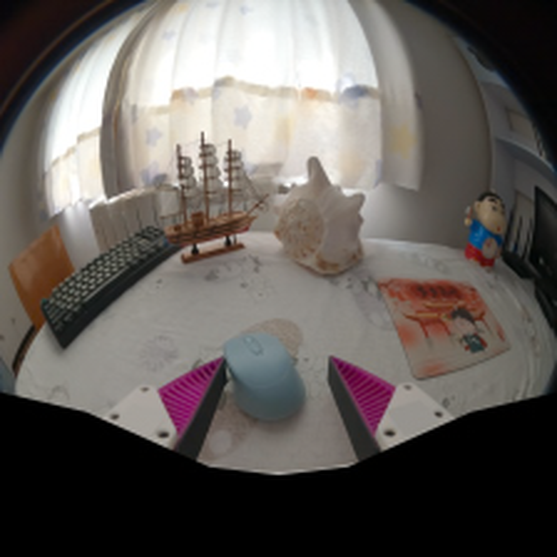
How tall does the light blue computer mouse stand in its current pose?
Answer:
4.0 cm
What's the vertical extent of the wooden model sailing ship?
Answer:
19.3 cm
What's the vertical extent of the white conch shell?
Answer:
14.9 cm
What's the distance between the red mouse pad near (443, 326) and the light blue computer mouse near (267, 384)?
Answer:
26.7 cm
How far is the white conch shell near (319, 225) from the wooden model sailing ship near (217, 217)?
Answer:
19.0 cm
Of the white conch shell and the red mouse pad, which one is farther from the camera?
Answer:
The white conch shell
